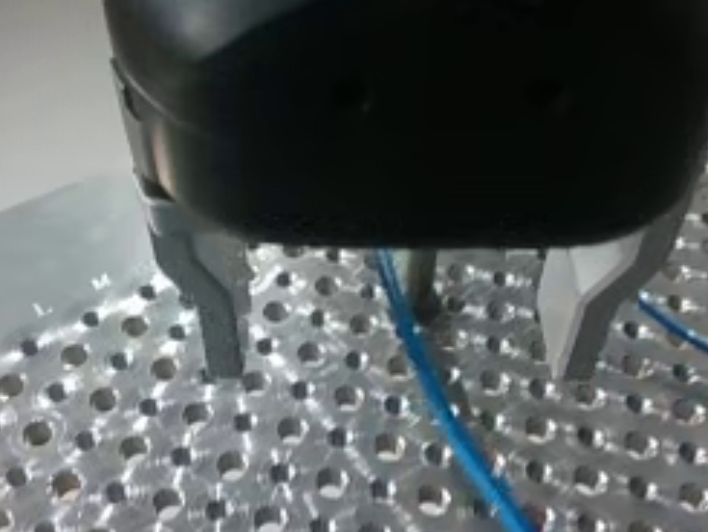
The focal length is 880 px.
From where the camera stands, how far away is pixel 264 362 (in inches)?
10.53

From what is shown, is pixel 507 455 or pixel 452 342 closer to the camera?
pixel 507 455

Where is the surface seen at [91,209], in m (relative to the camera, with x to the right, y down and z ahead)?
(-0.093, -0.020, 0.309)

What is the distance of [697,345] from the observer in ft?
0.859

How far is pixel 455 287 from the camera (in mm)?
291

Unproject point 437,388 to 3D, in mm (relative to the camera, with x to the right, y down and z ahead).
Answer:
(25, 37, 261)

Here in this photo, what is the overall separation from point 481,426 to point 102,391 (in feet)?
0.369

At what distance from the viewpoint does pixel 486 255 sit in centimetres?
30.1

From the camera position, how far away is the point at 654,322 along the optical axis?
0.931 ft

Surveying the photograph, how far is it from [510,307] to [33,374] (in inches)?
5.93

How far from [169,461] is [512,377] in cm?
10.5

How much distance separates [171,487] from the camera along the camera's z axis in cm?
23.9

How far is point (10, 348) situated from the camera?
0.268 meters

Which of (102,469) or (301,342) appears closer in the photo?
(102,469)

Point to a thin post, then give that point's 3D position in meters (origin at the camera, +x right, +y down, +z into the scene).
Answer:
(423, 284), at (0.022, 0.006, 0.276)

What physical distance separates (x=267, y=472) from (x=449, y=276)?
3.69 inches

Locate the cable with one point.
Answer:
(452, 429)

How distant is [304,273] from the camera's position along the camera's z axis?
29.2cm
